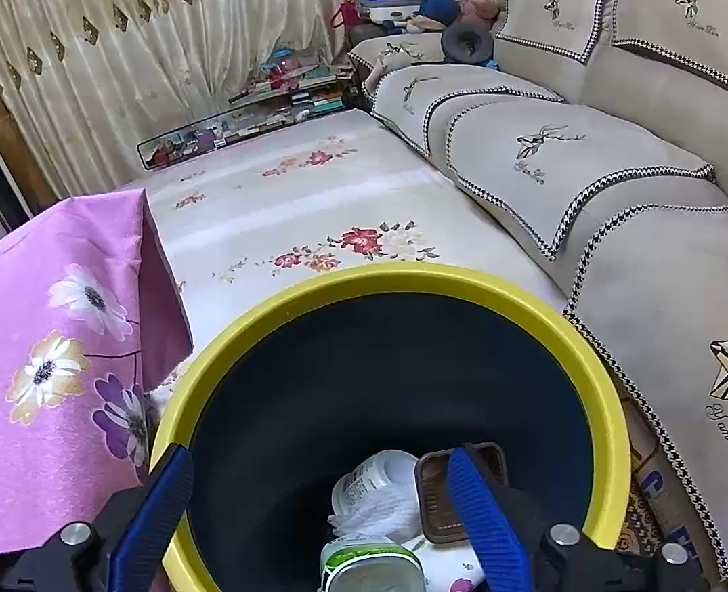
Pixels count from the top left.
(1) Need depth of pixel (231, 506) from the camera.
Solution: Around 8.3 inches.
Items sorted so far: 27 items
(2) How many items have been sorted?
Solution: 27 items
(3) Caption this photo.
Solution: A gripper hovers over a dark, yellow-rimmed bin in a living room with a covered sofa.
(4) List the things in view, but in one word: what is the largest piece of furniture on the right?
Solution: Sofa
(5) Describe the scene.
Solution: A two-fingered gripper with blue pads is above a round, dark container holding a few items, including a brown tray. Behind it is a pale surface with a floral print, beside a light sofa with deer designs and houndstooth edging. Patterned curtains hang at the back, and a pink flowered cloth is on the left.
